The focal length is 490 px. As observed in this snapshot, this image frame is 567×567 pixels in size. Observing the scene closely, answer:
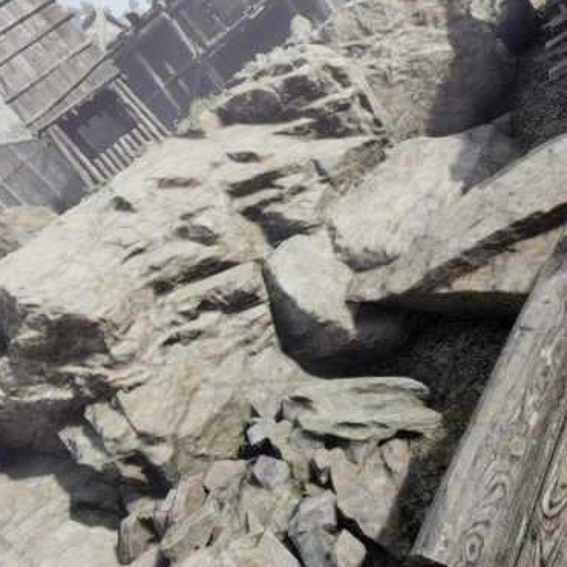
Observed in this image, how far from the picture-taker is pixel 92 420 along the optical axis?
10.4m

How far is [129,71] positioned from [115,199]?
56.6ft

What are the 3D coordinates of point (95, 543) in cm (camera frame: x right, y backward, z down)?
(-378, -1045, 529)

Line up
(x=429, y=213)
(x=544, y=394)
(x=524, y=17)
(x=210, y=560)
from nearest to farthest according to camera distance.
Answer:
(x=544, y=394) → (x=210, y=560) → (x=429, y=213) → (x=524, y=17)

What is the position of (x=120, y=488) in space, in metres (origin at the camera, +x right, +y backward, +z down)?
(-3.38, -10.71, 4.29)

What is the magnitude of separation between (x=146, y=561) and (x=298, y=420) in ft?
11.1

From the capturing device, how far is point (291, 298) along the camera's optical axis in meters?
10.6

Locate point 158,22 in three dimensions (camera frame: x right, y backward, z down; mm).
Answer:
(-5588, -22713, -11908)

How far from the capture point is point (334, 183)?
41.9 feet

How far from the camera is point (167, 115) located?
26.8 metres

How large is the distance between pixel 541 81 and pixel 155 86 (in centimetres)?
1718

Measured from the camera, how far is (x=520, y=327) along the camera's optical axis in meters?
4.08

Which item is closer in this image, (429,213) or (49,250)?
(429,213)

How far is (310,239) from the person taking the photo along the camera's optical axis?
11707mm

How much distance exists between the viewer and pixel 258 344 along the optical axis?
36.2ft

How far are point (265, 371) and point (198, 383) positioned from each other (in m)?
1.41

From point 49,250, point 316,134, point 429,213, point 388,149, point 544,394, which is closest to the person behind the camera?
point 544,394

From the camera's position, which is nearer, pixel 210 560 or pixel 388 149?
pixel 210 560

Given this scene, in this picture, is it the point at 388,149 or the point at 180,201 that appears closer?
the point at 180,201

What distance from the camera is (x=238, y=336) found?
36.0 feet

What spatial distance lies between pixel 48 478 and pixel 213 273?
614cm

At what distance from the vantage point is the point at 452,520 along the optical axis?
3.12 metres

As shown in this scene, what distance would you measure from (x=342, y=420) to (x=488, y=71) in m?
13.0
